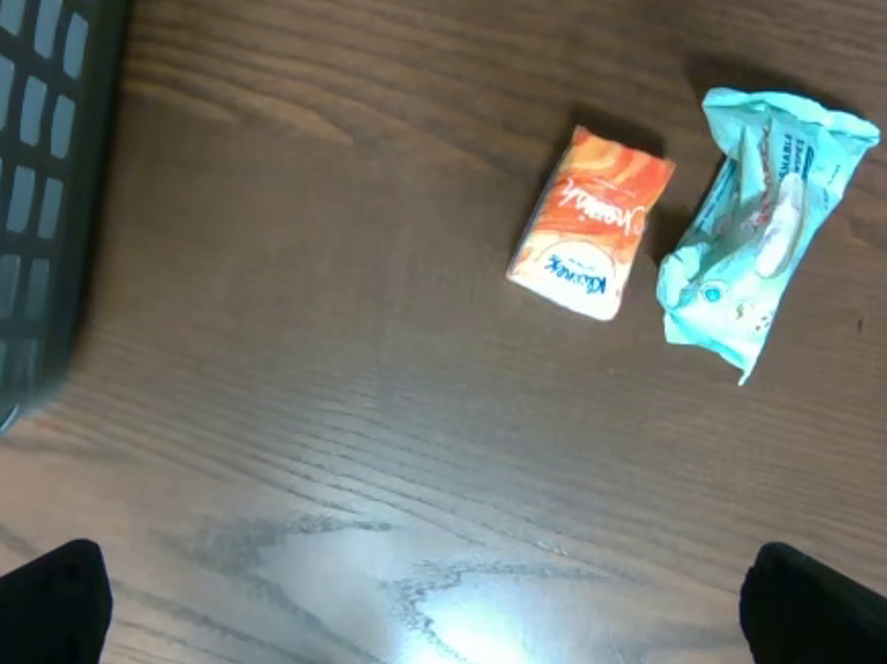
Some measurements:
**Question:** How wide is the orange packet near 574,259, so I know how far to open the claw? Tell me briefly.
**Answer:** Looks like 1.8 inches.

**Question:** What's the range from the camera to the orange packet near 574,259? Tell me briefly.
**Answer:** Roughly 11.3 inches from the viewpoint.

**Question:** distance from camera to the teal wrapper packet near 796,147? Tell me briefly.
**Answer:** Approximately 10.6 inches.

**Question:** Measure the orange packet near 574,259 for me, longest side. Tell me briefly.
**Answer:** Approximately 2.9 inches.

